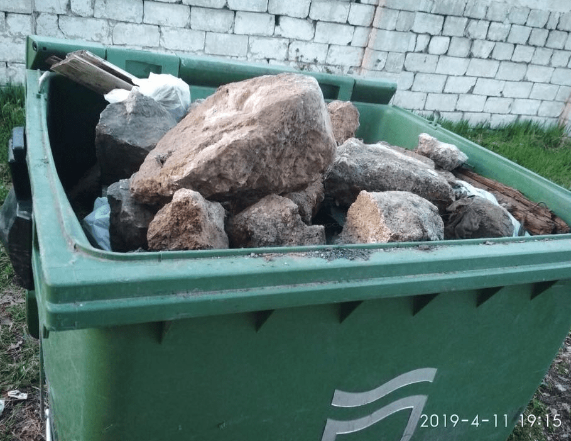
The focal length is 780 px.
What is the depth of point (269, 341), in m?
1.780
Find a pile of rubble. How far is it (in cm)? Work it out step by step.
Position in the image: (274, 174)
Opposite edges: (98, 158), (510, 215)
Size in pixels = √((510 − 98)² + (215 − 158)²) = 416 px
Actual size ≈ 110.0 cm
Distance from the camera = focal length × actual size ÷ size in pixels = 780 × 110.0 ÷ 416 = 206.2 cm
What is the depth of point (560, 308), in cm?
212.4
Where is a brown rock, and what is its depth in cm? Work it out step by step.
Position in the image: (244, 143)
Opposite edges: (132, 181), (328, 115)
Size in pixels = √((328 − 132)² + (181 − 115)²) = 207 px
Actual size ≈ 53.8 cm
Distance from the camera = focal length × actual size ÷ size in pixels = 780 × 53.8 ÷ 207 = 202.7 cm
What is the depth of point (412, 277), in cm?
178.4
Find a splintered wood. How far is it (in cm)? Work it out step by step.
Position in the image: (518, 206)
Opposite edges: (458, 169), (567, 232)
Size in pixels = √((567 − 458)² + (232 − 169)²) = 126 px
Actual size ≈ 38.8 cm
Distance from the camera = focal length × actual size ÷ size in pixels = 780 × 38.8 ÷ 126 = 240.2 cm
